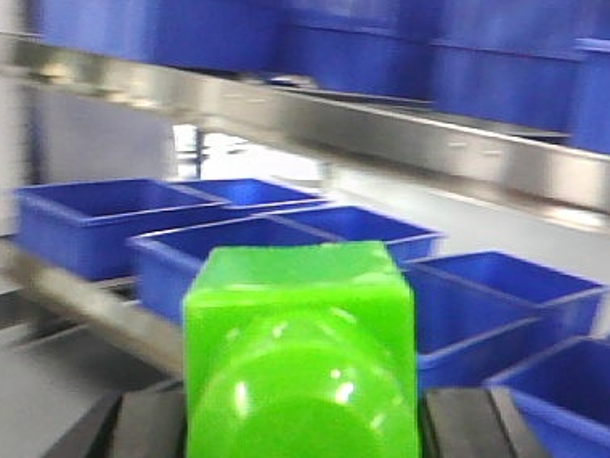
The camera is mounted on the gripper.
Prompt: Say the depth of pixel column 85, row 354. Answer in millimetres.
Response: 2228

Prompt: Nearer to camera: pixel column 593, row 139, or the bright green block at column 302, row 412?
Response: bright green block at column 302, row 412

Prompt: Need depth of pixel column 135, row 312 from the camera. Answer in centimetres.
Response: 174.3

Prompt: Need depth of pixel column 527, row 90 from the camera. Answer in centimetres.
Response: 164.1

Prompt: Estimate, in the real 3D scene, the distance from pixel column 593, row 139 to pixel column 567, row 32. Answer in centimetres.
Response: 51.6

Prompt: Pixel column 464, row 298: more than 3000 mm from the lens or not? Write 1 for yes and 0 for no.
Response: 0

